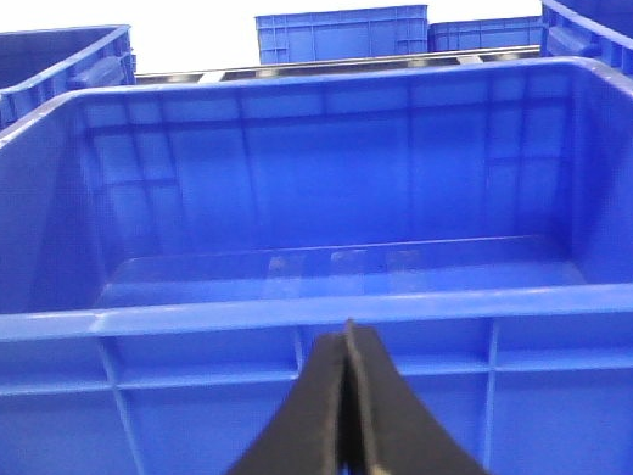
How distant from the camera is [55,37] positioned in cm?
77.9

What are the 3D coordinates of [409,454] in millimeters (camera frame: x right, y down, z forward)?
(11, 27, 74)

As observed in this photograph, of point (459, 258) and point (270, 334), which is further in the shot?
point (459, 258)

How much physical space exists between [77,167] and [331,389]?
17.56 inches

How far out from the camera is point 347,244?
0.537 m

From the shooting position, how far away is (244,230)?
53.6cm

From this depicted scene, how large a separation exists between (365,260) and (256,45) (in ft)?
3.568

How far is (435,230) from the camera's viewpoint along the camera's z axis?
528 millimetres

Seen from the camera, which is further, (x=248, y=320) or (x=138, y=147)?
(x=138, y=147)

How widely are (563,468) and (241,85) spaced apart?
0.354 meters

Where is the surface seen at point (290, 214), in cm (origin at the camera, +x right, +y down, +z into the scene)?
(-2.3, -2.0, 52.6)

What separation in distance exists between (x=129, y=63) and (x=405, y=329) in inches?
25.88

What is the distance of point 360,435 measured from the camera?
3.40 inches

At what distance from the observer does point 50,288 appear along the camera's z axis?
435mm

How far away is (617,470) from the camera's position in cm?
23.7

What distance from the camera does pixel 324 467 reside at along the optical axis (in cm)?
7.2

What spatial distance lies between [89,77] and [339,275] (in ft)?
1.128

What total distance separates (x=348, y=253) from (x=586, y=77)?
23.8 cm

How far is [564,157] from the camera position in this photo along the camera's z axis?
482 millimetres

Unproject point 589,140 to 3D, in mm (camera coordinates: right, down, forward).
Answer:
(205, -73, 439)

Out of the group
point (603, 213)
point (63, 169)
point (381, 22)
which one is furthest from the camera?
point (381, 22)

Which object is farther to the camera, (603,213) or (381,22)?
(381,22)

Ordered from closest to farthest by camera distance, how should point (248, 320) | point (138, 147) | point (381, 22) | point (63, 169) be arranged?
point (248, 320) → point (63, 169) → point (138, 147) → point (381, 22)
